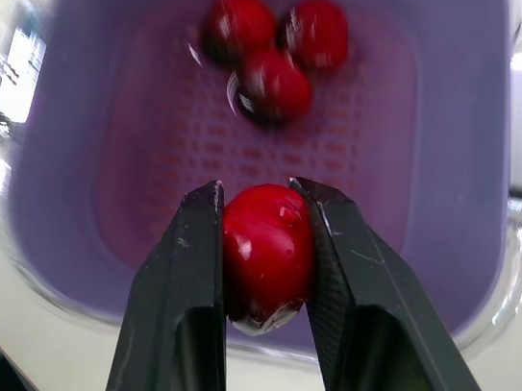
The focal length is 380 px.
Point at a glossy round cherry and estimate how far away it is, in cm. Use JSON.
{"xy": [238, 28], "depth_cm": 15.3}
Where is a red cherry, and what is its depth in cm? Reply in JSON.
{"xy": [268, 247], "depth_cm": 6.9}
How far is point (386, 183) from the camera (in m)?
0.161
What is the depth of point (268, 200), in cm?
7.7
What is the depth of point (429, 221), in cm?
14.7
